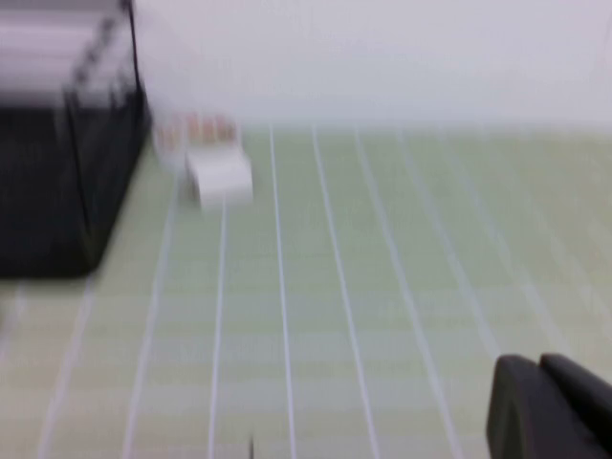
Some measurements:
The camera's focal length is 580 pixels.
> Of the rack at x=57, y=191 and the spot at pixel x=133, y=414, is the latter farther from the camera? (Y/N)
N
